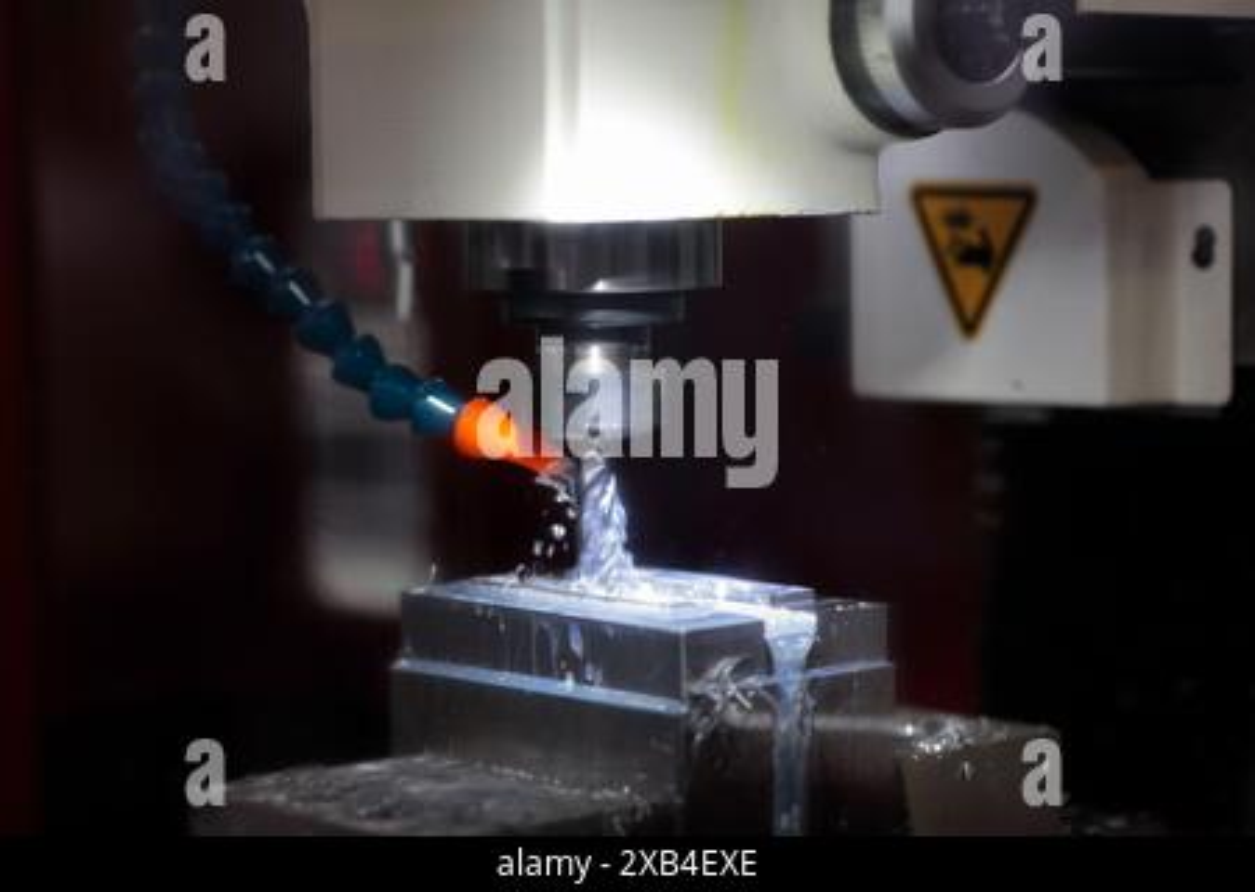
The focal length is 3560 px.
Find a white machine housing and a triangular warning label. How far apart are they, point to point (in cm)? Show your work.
White machine housing: at (1055, 285), depth: about 136.0 cm
Triangular warning label: at (974, 241), depth: about 138.5 cm
Offset across the image: about 3.4 cm
Depth offset = 138.5 - 136.0 = 2.5 cm
Total distance = sqrt(offset across the image^2 + depth offset^2) = sqrt(3.4^2 + 2.5^2) = 4.2 cm
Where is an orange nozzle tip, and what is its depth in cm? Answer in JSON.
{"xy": [500, 439], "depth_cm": 118.5}
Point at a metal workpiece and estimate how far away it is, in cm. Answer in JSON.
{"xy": [634, 684], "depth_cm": 113.3}
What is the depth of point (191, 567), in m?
1.337
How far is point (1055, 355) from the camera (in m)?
1.364
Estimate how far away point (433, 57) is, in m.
1.121
